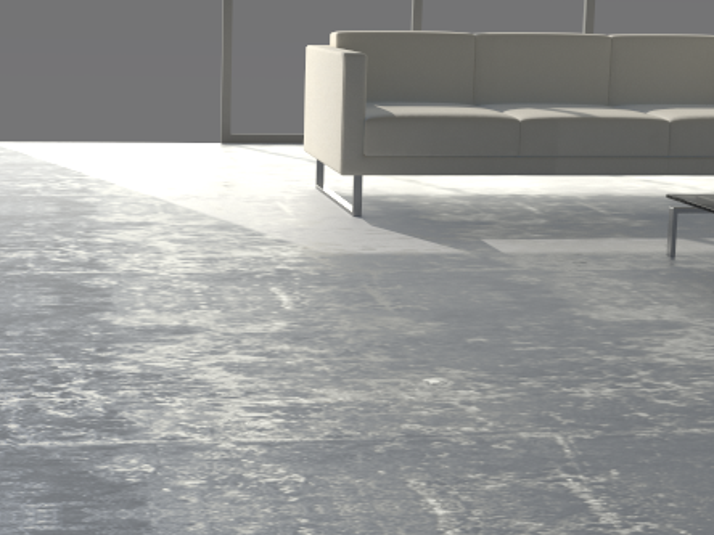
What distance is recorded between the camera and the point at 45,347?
315cm

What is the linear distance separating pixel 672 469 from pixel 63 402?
3.70 ft

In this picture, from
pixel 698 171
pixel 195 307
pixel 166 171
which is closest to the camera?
pixel 195 307

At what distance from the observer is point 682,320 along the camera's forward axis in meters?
3.67

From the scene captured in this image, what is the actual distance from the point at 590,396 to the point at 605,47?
319 centimetres

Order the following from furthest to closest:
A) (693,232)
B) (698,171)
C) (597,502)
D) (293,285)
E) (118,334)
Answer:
1. (698,171)
2. (693,232)
3. (293,285)
4. (118,334)
5. (597,502)

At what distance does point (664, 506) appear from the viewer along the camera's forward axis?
7.62 ft

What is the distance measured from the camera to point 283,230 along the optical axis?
4.84 meters

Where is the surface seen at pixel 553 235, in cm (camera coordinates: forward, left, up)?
(491, -66, 11)

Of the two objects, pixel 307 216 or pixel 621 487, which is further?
pixel 307 216

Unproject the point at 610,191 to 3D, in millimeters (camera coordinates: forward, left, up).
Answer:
(6069, -1051, 319)

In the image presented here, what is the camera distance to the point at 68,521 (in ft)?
7.00

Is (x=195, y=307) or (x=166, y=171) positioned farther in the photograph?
(x=166, y=171)

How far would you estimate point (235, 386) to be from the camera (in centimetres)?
290

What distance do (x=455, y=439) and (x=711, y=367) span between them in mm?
845

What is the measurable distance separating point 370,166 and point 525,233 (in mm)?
618

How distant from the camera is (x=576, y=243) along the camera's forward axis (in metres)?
4.76

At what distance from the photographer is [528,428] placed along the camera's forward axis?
8.88 ft

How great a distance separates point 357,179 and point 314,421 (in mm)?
2558

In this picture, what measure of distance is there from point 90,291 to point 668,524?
1942 millimetres

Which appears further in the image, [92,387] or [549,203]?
[549,203]

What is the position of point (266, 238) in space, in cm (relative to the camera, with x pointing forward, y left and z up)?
(467, 30, 9)

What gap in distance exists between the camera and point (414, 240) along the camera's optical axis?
473cm
